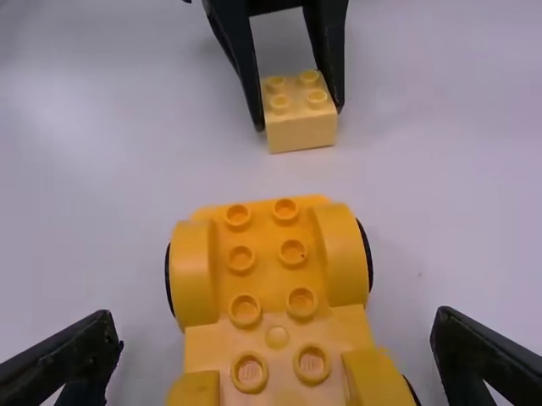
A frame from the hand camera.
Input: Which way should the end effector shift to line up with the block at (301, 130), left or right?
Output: Right.
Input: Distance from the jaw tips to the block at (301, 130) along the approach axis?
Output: 0.079 m.
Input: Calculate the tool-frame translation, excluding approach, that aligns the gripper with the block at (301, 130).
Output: 0.012 m right / 0.039 m up.
